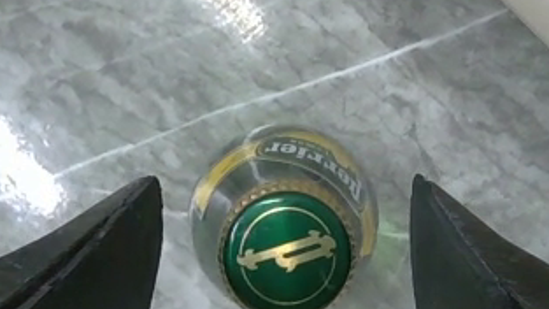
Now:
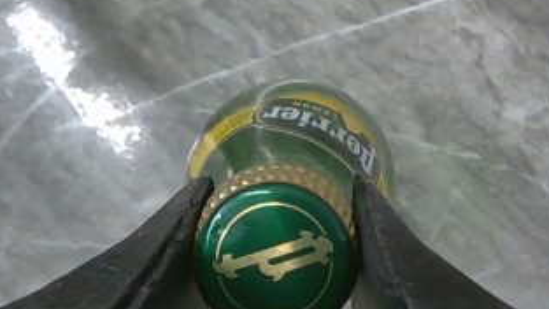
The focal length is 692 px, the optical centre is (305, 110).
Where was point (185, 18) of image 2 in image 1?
[81, 86]
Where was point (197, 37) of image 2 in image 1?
[95, 108]
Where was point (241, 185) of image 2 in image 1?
moved
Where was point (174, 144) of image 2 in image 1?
hidden
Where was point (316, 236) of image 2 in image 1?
on the gripper
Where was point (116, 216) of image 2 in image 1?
out of view
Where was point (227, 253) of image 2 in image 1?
on the gripper
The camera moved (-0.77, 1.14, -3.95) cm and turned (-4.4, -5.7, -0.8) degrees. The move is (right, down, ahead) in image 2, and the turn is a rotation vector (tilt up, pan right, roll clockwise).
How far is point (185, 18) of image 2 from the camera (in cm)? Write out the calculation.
Match in image 1: (81, 86)
Lens distortion: small
With the camera's turn undone = (81, 86) rotated by (4.4, 5.7, 0.8) degrees = (155, 31)
Shift in x = 155 - 185 = -30 px
Pixels from centre = 155 - 305 = -150 px
Depth = (focal length * move right - pixels from centre * move ahead) / shift = (692 * (-0.77) - (-150) * (-3.95)) / (-30) = (-532.84 - 592.5) / (-30) = -1125.34 / (-30) = 37.5 cm
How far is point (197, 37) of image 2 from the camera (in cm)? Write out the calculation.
Match in image 1: (95, 108)
Lens distortion: small
With the camera's turn undone = (95, 108) rotated by (4.4, 5.7, 0.8) degrees = (168, 53)
Shift in x = 168 - 197 = -29 px
Pixels from centre = 168 - 305 = -137 px
Depth = (focal length * move right - pixels from centre * move ahead) / shift = (692 * (-0.77) - (-137) * (-3.95)) / (-29) = (-532.84 - 541.15) / (-29) = -1073.99 / (-29) = 37.0 cm
